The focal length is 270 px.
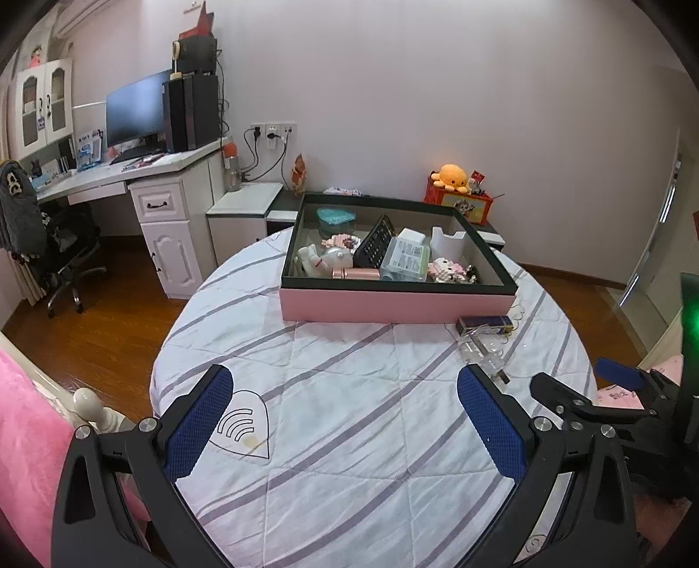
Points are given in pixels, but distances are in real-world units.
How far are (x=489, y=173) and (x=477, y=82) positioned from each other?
55.8 centimetres

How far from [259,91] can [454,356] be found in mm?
1470

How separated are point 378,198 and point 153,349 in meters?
1.20

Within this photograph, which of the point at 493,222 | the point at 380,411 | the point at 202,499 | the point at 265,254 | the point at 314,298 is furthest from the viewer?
the point at 493,222

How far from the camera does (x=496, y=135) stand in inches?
47.81

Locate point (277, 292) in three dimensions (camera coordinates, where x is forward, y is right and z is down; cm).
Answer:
(32.9, -9.0, 1.0)

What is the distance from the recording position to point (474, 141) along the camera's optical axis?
1.25 m

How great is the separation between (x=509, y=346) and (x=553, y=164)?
5.632 feet

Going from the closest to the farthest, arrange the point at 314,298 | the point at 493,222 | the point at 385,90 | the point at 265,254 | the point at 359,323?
the point at 314,298 < the point at 359,323 < the point at 265,254 < the point at 385,90 < the point at 493,222

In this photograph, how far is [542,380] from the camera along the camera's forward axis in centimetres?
13.6

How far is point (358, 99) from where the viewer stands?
1.15 meters

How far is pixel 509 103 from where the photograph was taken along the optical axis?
107.5 centimetres

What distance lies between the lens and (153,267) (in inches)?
56.57

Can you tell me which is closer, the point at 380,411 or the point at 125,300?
the point at 380,411

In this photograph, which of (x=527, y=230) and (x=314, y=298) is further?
(x=527, y=230)

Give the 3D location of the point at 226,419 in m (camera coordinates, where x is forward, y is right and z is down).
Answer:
(0.195, -0.105, 0.117)

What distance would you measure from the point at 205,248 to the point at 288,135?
727mm

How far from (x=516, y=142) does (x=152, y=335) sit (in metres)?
2.24

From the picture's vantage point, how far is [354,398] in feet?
0.75

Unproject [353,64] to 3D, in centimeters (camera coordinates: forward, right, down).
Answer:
(102.0, 2.9, -108.8)

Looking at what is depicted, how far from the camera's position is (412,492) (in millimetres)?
162

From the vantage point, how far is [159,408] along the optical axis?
195mm

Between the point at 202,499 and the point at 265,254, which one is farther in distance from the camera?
the point at 265,254
